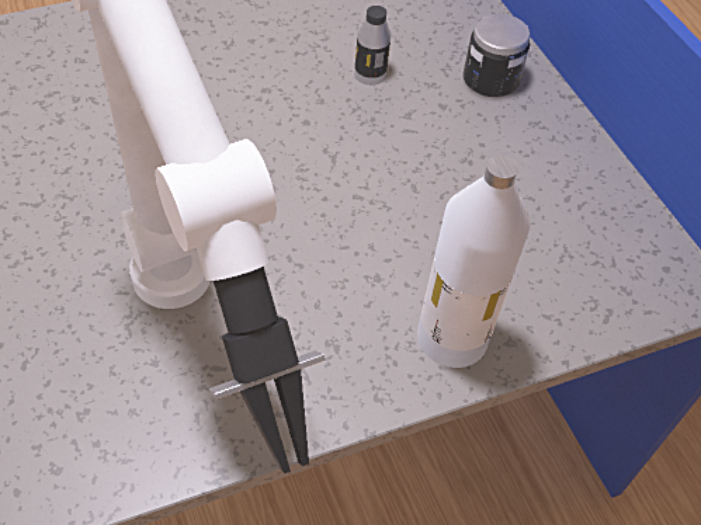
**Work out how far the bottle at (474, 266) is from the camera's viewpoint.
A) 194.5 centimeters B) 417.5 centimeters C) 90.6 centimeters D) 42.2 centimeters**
C) 90.6 centimeters

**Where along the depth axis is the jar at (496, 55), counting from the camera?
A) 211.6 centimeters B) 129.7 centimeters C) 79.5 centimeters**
B) 129.7 centimeters

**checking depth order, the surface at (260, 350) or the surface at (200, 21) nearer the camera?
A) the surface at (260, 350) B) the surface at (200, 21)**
A) the surface at (260, 350)

